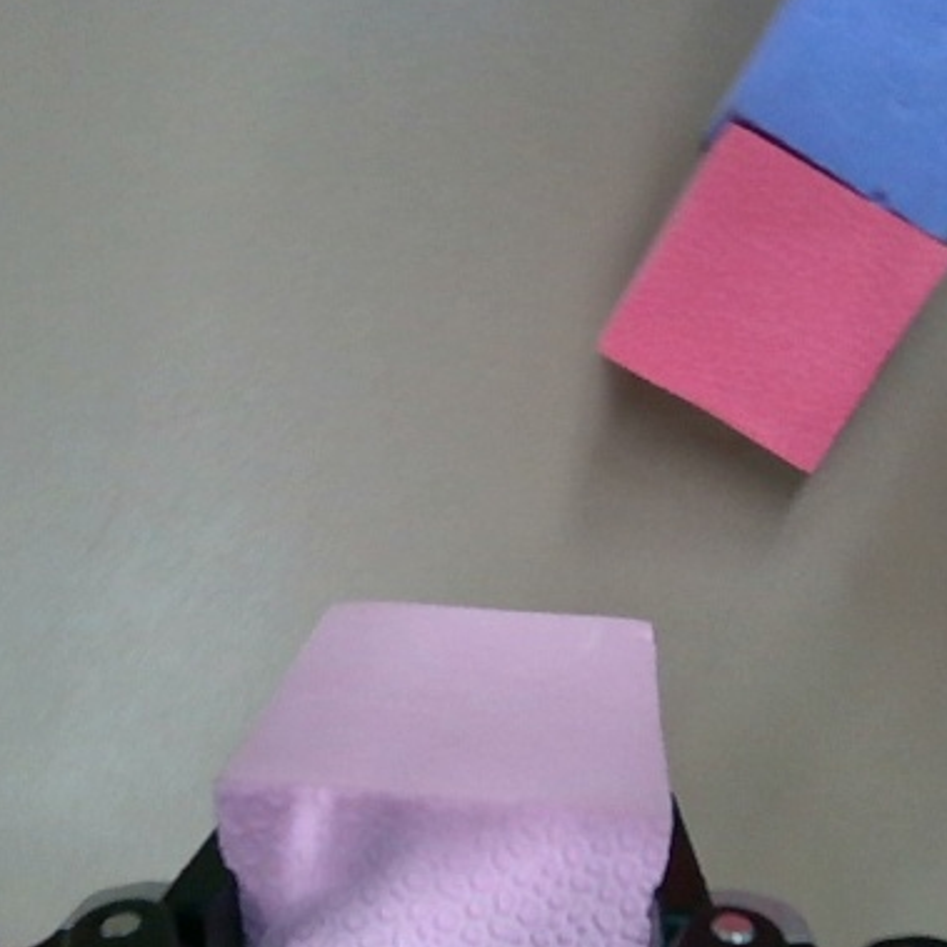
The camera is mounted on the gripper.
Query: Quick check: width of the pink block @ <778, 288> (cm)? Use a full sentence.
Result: For the pink block @ <778, 288>, the width is 6.1 centimeters.
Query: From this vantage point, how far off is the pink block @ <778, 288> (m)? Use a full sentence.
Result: Looking through the camera, the pink block @ <778, 288> is about 0.229 meters away.
